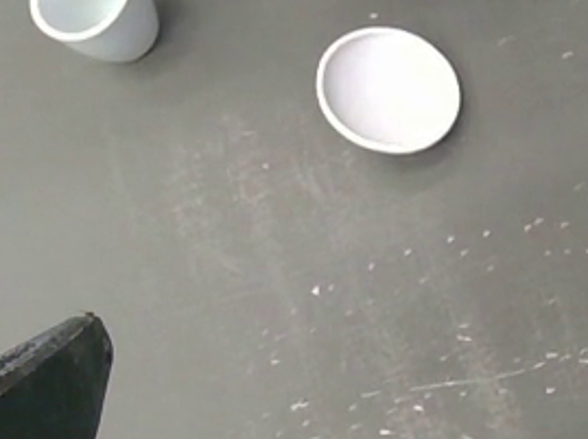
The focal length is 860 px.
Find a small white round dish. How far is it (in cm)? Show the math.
Location: (387, 86)
Edges: (318, 90), (460, 90)
Apparent size = 460 - 318 = 142 px
True size ≈ 5.2 cm
Depth = focal length × true size / apparent size = 860 × 5.2 / 142 = 31.5 cm
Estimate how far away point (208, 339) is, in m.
0.32
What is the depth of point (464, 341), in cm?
29.1
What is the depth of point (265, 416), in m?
0.30
